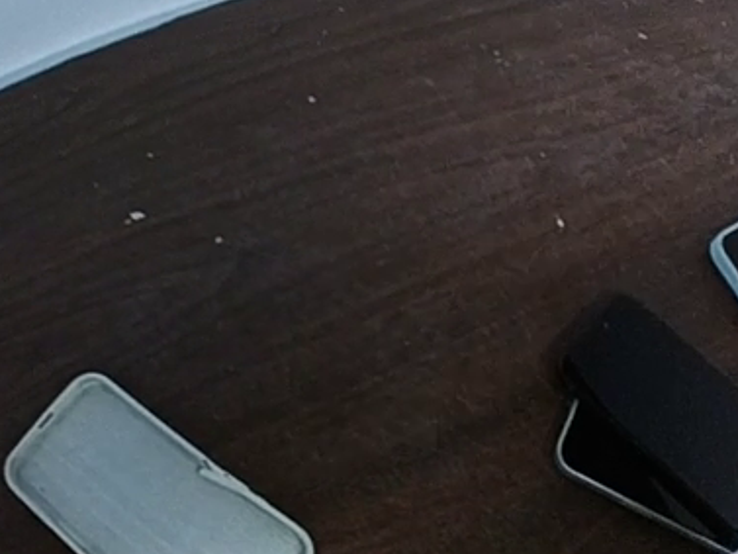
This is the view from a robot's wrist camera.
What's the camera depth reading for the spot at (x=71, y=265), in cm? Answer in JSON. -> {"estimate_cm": 35.6}
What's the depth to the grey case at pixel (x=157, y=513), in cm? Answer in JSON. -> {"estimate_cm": 28.4}
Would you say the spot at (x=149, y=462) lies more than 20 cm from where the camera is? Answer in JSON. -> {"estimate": true}
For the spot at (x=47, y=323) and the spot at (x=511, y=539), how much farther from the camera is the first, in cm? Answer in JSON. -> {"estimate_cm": 4.7}
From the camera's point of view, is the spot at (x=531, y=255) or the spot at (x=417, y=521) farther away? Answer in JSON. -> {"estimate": "spot at (x=531, y=255)"}
